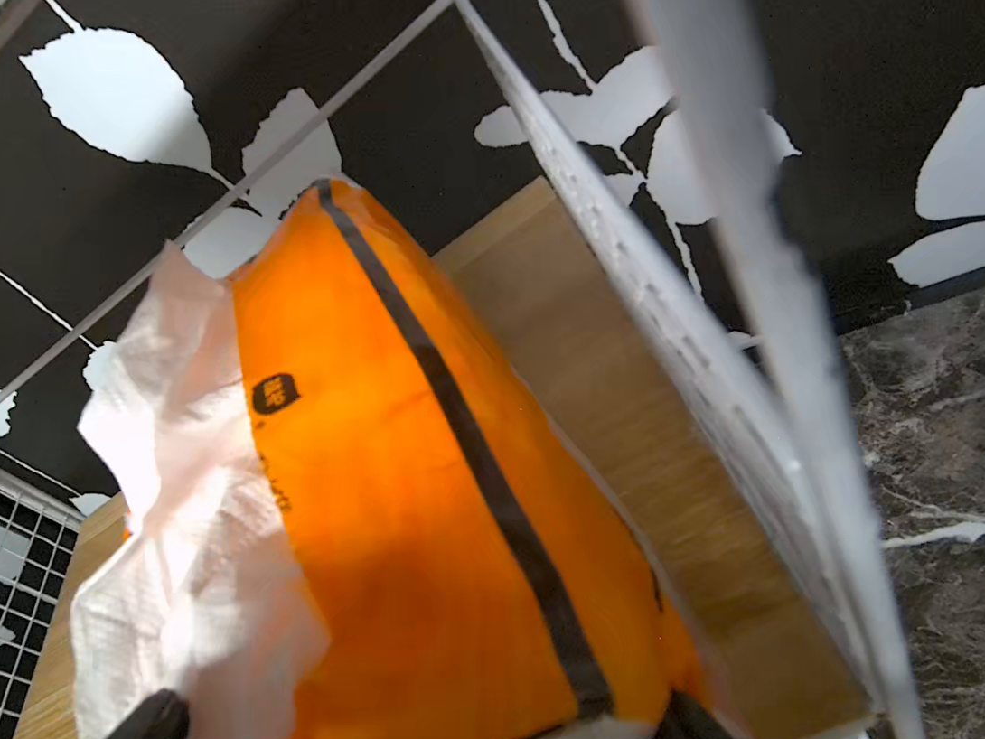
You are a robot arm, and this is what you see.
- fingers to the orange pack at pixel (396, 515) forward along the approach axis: 20 mm.
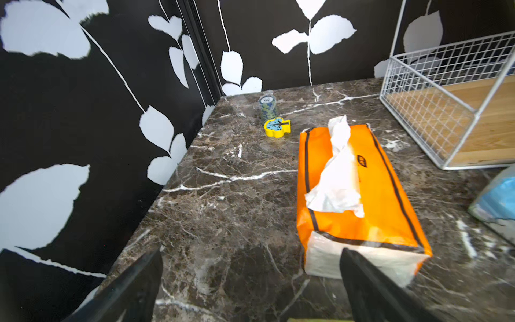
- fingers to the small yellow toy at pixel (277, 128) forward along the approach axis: 291 mm.
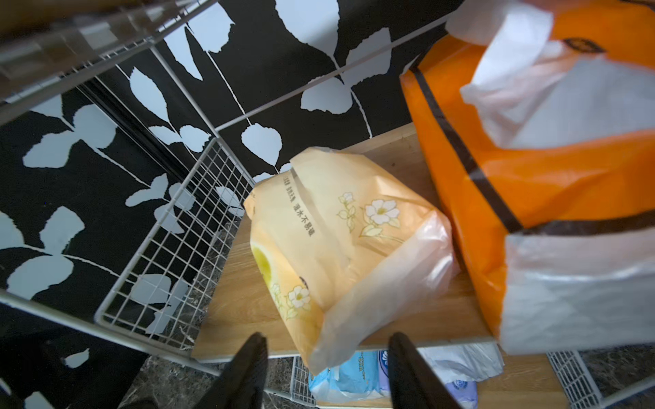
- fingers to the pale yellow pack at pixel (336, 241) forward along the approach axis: 36 mm.
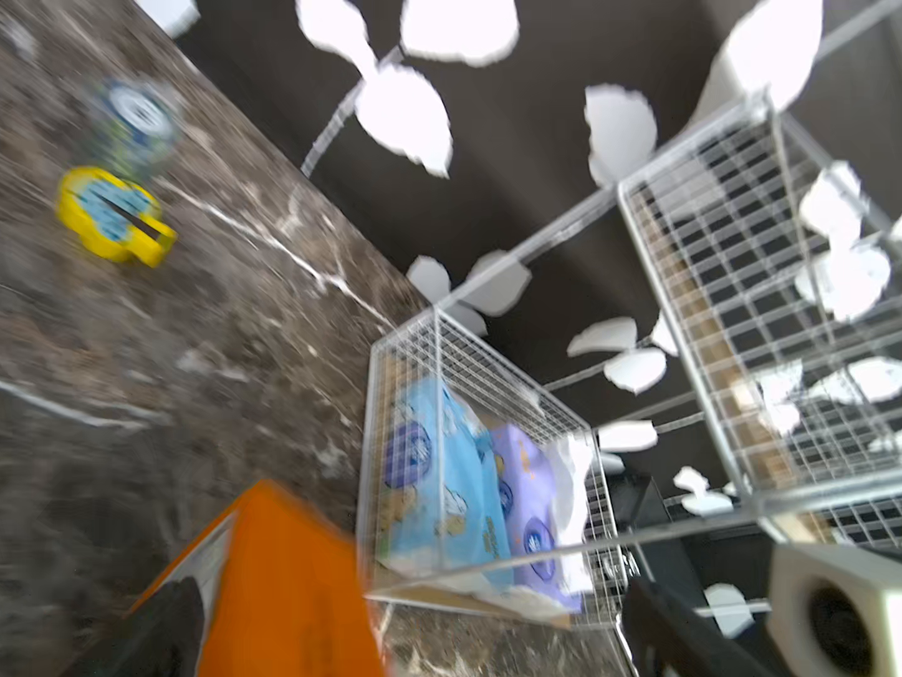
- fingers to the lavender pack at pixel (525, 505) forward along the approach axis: 202 mm.
